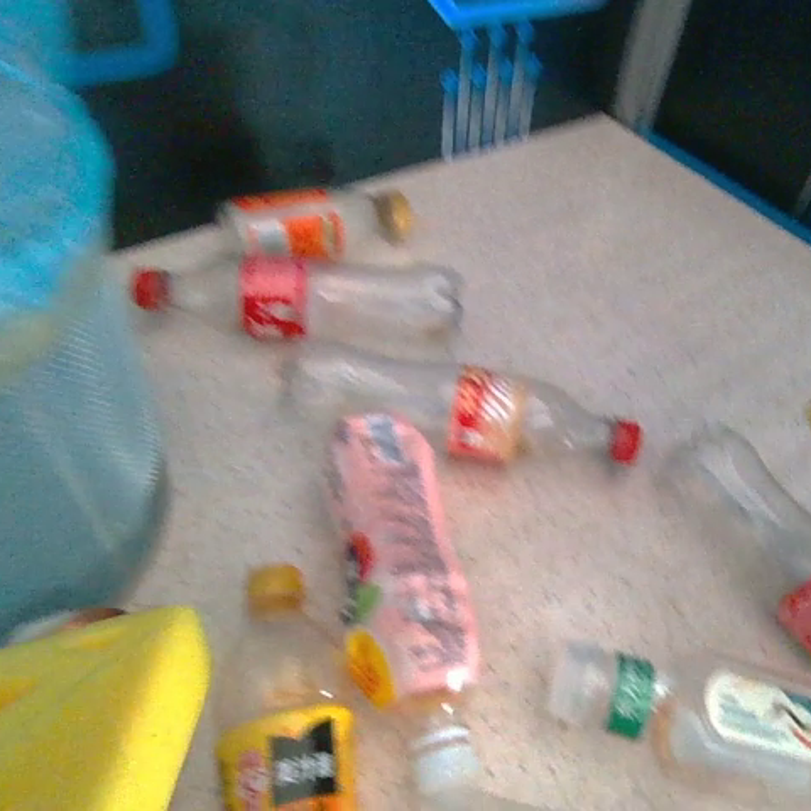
Where would you grab the green-capped bottle at column 705, row 710, its right or left side, to pull it in toward the middle of the image?
A: left
B: right
=> A
Quick one: tapping the green-capped bottle at column 705, row 710 to move it farther from the pink bottle at column 401, row 566. left or right side, as seen in the image?
A: left
B: right
=> A
Using the usual image convention with the origin at the top-left corner, which has a greater row index: the pink bottle at column 401, row 566 or the orange-labelled bottle at column 291, row 735?
A: the pink bottle
B: the orange-labelled bottle
=> B
Suppose the orange-labelled bottle at column 291, row 735 stays put and the gripper edges left from the camera's view. Does the gap between them shrink?
A: yes
B: no
=> A
